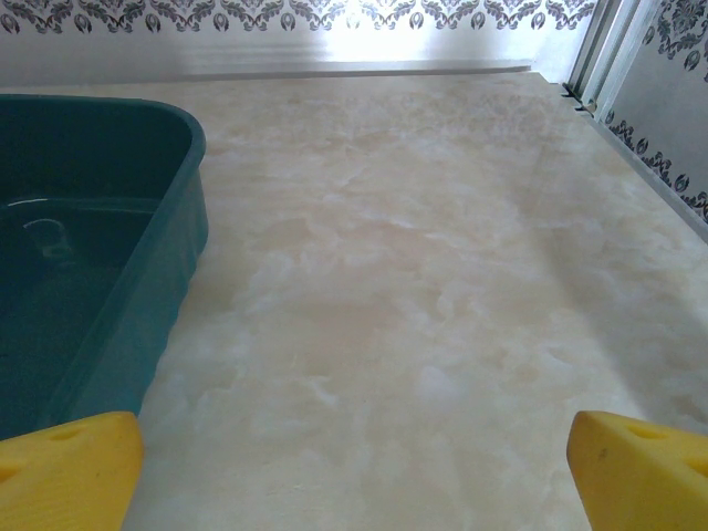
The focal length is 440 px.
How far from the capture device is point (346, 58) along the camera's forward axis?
1.389 feet

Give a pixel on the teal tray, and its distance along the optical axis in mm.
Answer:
(90, 245), 238 mm

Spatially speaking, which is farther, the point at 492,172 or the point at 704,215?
the point at 704,215

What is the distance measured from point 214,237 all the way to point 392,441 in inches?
6.02

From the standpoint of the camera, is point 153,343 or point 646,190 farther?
point 646,190

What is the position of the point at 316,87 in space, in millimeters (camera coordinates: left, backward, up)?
(34, -395, 166)

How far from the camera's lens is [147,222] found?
249mm

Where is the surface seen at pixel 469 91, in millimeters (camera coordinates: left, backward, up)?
(-106, -398, 165)

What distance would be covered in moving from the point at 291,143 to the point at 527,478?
26.4 centimetres

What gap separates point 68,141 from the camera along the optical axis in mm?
229

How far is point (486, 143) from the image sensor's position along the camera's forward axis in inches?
13.19

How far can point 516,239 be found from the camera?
0.851 feet

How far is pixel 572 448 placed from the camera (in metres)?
0.093

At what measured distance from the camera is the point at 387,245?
252 millimetres

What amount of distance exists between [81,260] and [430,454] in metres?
0.202

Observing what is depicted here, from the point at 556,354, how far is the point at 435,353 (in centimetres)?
5.8

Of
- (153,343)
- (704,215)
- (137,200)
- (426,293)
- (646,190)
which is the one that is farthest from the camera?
(704,215)

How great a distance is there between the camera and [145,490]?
15.8cm
